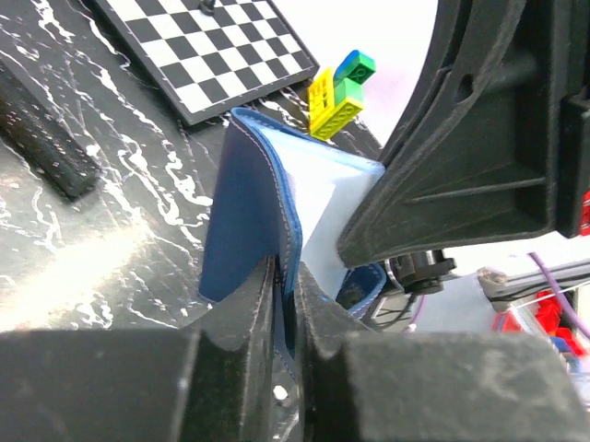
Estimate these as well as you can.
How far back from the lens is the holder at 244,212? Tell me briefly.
Looking through the camera, the holder at 244,212 is about 6.1 inches away.
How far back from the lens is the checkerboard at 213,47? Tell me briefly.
Looking through the camera, the checkerboard at 213,47 is about 20.4 inches away.
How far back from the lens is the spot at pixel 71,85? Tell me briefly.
Looking through the camera, the spot at pixel 71,85 is about 15.8 inches away.
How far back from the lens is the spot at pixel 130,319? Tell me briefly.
Looking through the camera, the spot at pixel 130,319 is about 13.8 inches away.
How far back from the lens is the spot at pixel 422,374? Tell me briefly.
Looking through the camera, the spot at pixel 422,374 is about 1.2 inches away.
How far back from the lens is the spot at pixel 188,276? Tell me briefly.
Looking through the camera, the spot at pixel 188,276 is about 15.7 inches away.
